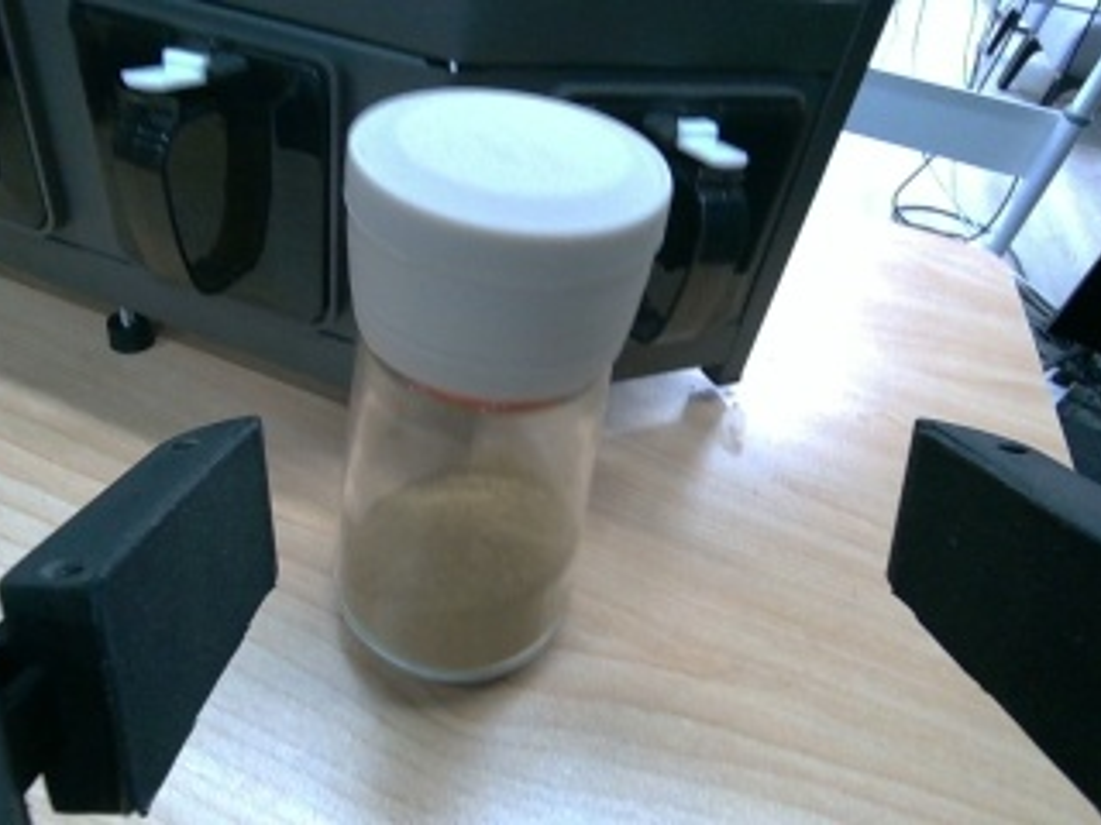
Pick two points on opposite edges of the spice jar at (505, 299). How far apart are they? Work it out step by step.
True size ≈ 14.0 cm
Edge pixels: (498, 676), (509, 92)
Size in the image = √((509 - 498)² + (676 - 92)²) = 584 px
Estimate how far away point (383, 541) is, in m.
0.172
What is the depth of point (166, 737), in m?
0.073
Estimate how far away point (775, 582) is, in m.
0.243
